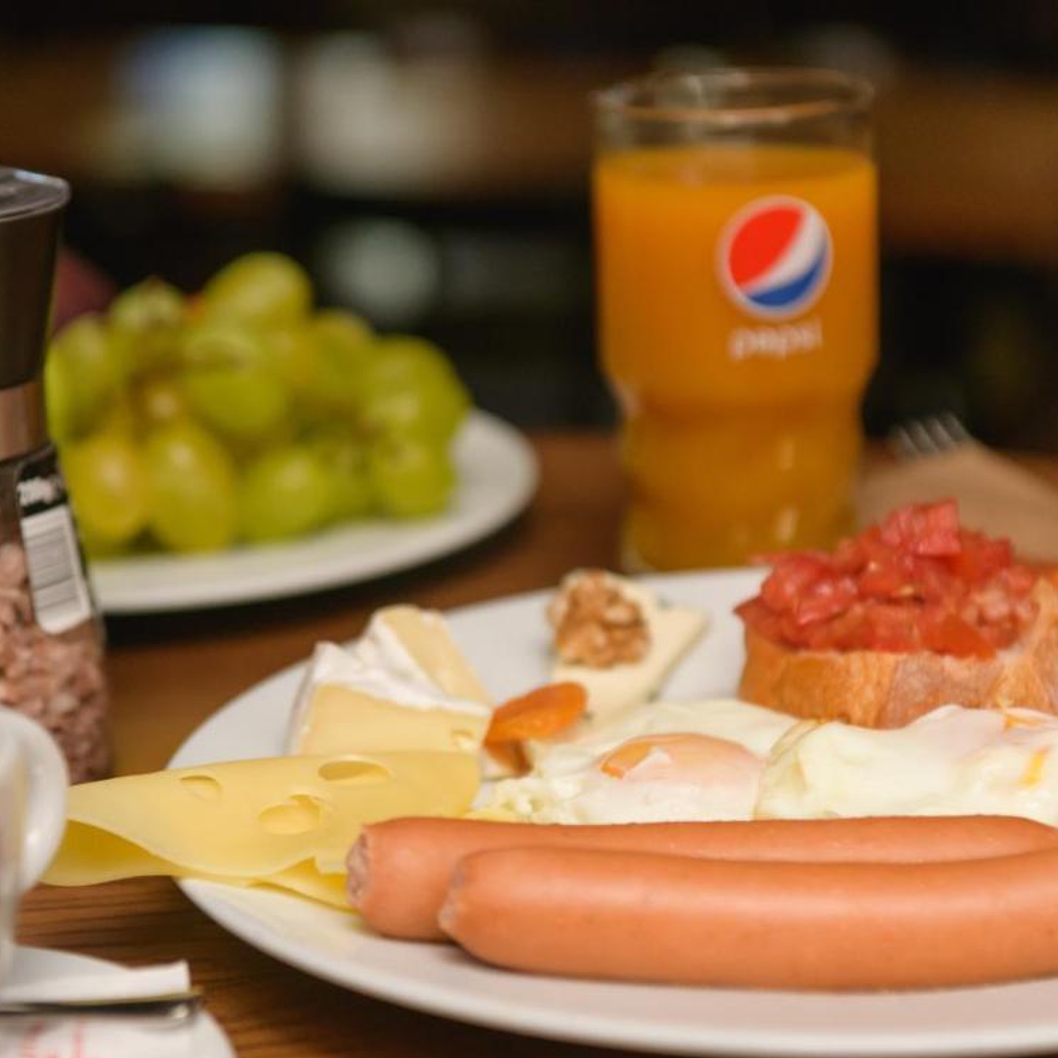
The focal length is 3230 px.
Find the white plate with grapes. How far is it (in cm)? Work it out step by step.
Position in the image: (266, 444)
Edges: (50, 418), (534, 472)
Apparent span = √((534 − 50)² + (472 − 418)²) = 487 px
Physical span ≈ 13.1 cm
Depth = focal length × physical span ÷ apparent span = 3230 × 13.1 ÷ 487 = 86.9 cm
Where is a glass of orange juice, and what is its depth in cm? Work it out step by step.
Position in the image: (736, 307)
Edges: (733, 562), (740, 71)
Apparent span = √((740 − 733)² + (562 − 71)²) = 491 px
Physical span ≈ 12.8 cm
Depth = focal length × physical span ÷ apparent span = 3230 × 12.8 ÷ 491 = 84.2 cm
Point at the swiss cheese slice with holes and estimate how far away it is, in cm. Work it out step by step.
Position in the image: (253, 818)
Edges: (58, 848), (478, 786)
Apparent span = √((478 − 58)² + (848 − 786)²) = 425 px
Physical span ≈ 8.2 cm
Depth = focal length × physical span ÷ apparent span = 3230 × 8.2 ÷ 425 = 62.3 cm
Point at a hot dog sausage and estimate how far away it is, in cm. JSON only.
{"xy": [831, 916], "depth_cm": 57.5}
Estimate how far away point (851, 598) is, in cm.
71.9
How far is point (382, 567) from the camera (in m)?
0.84
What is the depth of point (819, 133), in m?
0.84
